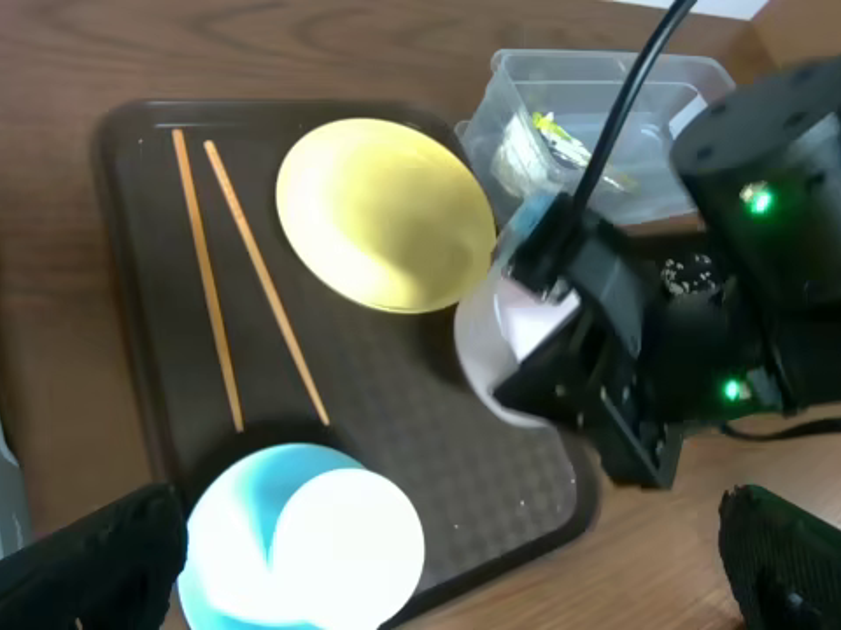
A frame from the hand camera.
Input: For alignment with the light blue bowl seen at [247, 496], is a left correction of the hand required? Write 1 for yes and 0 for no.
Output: 1
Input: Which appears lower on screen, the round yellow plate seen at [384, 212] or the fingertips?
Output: The fingertips are lower in the image.
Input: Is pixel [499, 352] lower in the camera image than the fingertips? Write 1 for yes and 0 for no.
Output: 0.
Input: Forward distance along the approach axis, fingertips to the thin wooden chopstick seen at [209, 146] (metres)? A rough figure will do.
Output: I'd say 0.38 metres.
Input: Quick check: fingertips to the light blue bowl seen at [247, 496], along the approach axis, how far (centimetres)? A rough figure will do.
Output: Looks like 17 centimetres.
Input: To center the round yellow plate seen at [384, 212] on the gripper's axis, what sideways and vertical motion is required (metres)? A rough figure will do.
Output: In the gripper's frame, pointing the fingers straight at the round yellow plate seen at [384, 212] calls for a shift of 0.05 metres to the left and 0.06 metres down.
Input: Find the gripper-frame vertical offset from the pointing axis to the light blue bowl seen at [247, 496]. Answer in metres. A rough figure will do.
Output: The up/down move of the end effector in its own frame that lines it up with the light blue bowl seen at [247, 496] is 0.16 metres down.
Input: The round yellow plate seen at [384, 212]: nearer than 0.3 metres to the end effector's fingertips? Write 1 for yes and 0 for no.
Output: 0
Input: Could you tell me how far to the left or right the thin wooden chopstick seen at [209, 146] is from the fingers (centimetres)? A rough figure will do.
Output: Roughly 19 centimetres to the left for the thin wooden chopstick seen at [209, 146].
